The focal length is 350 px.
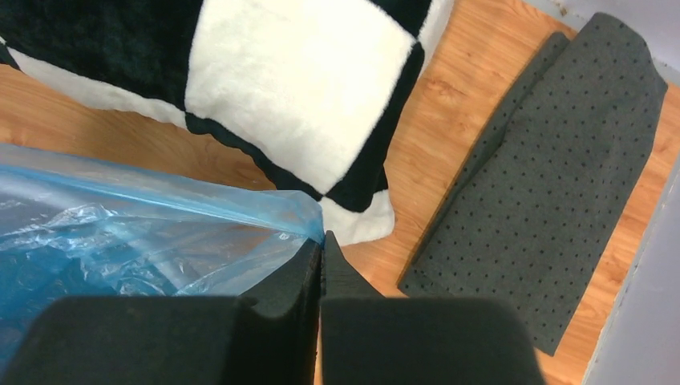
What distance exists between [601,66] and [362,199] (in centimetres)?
33.6

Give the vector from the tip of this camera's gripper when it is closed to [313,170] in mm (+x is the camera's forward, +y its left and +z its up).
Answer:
(152, 14, 37)

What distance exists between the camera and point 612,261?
482 millimetres

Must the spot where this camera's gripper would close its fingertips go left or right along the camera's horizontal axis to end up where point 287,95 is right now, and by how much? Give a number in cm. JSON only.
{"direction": "left", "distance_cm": 3.1}

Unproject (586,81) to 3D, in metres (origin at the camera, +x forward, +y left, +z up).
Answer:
(0.415, -0.304, 0.133)

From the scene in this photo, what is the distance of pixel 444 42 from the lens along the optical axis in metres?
0.43

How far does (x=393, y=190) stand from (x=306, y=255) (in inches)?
13.29

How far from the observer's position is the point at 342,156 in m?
0.29

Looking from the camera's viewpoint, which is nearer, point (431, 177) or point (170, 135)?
point (170, 135)

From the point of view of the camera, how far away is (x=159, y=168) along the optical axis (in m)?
0.40

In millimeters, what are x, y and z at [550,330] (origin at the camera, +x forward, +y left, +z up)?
(442, -276, -181)

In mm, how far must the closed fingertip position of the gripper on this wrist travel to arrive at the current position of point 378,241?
298

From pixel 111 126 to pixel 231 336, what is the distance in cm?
44.5

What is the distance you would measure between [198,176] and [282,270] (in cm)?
34.6

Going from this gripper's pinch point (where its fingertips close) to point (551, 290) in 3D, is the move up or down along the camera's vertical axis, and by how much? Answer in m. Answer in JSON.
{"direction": "down", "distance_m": 0.108}

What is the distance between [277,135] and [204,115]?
7.3 cm

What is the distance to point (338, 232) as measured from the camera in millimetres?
354

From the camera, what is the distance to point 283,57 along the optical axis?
0.809 ft

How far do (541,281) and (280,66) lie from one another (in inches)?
16.08

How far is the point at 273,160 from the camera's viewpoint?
30.7 centimetres

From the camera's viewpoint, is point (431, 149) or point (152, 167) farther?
point (431, 149)

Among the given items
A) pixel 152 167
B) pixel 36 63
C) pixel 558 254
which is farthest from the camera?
pixel 558 254

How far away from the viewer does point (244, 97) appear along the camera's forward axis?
0.867 ft

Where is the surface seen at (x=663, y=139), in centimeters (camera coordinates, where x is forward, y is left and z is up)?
(48.1, -46.0, 7.1)

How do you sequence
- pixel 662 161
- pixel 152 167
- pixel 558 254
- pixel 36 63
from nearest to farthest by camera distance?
pixel 36 63 → pixel 152 167 → pixel 558 254 → pixel 662 161

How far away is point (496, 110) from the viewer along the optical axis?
0.44 m

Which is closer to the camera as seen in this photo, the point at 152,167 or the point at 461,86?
the point at 152,167
